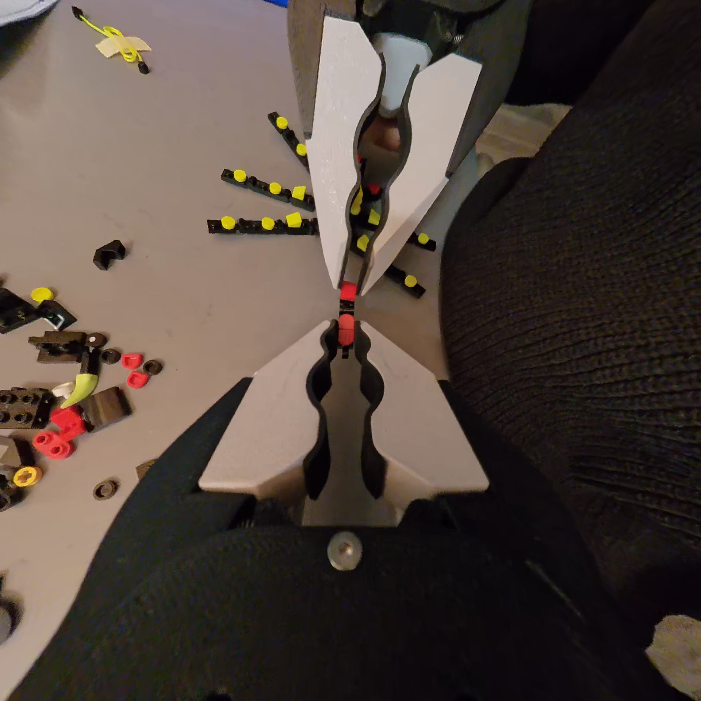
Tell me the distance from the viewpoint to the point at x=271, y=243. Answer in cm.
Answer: 19.7 cm
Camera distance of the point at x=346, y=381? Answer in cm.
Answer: 17.6 cm
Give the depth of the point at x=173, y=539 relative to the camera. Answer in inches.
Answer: 2.2 in
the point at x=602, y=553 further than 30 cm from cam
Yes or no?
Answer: no
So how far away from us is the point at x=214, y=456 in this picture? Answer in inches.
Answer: 2.8 in
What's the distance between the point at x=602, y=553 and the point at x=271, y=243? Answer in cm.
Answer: 26.1 cm
